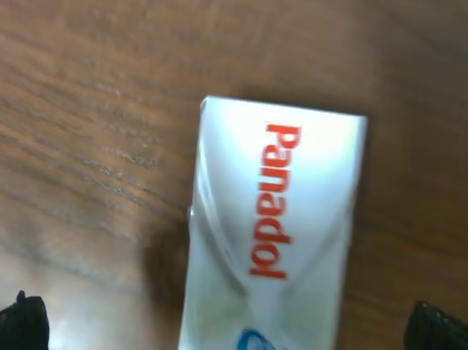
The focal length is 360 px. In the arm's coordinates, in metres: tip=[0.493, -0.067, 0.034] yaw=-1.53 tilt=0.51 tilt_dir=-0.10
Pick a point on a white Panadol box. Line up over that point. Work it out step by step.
White Panadol box: at (268, 254)
Where the gripper would land: (221, 314)
Error right in the image ≈ 0.015 m
Error up in the image ≈ 0.018 m
Image right, in the arm's axes = (cos(yaw), sin(yaw)) = (cos(-1.53), sin(-1.53)) = (0.041, -0.999)
Image up, in the arm's axes = (-sin(yaw), cos(yaw)) = (0.999, 0.041)
Move = error right × image right + error up × image up = 0.015 × (0.041, -0.999) + 0.018 × (0.999, 0.041) = (0.019, -0.014) m
Goal = tip + move = (0.493, -0.067) + (0.019, -0.014) = (0.512, -0.081) m
Length of the move = √(0.019² + (-0.014)²) = 0.024 m
Lined up before the move (within 0.02 m)? 0.024 ≥ 0.02, so no
